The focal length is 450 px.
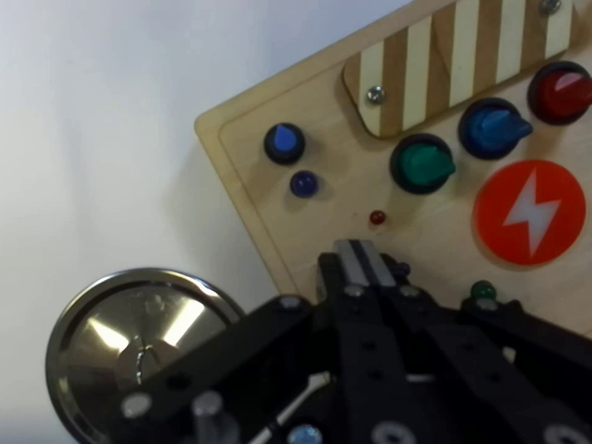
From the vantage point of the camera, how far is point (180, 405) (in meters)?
0.09

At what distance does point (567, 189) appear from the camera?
164 mm

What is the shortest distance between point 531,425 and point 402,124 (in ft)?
0.35

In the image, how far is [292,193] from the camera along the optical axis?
166mm

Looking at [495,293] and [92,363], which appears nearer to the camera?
[495,293]

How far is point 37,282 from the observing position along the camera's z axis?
20.5 centimetres

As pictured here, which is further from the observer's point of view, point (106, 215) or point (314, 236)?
point (106, 215)

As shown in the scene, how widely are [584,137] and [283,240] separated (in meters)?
0.11

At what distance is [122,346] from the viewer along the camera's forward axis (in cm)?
20.6

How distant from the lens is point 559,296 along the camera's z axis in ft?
0.55

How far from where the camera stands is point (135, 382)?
0.21 meters

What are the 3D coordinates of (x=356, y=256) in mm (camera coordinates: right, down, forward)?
(21, 12, 157)

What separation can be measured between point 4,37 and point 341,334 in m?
0.19

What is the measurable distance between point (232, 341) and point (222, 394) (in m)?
0.01

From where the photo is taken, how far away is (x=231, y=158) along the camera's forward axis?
0.17 m

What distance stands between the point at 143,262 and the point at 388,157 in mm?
119

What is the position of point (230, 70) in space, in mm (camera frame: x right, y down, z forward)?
(-28, -65, 194)

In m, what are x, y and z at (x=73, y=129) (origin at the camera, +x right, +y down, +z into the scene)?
(-0.099, -0.041, 0.196)

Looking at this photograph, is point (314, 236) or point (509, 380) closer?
point (509, 380)

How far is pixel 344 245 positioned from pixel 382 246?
1.4cm

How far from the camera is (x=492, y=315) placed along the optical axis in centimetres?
12.1

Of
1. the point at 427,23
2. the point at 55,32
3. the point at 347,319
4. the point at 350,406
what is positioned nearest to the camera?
the point at 350,406

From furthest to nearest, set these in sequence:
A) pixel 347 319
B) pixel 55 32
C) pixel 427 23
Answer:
pixel 55 32 → pixel 427 23 → pixel 347 319
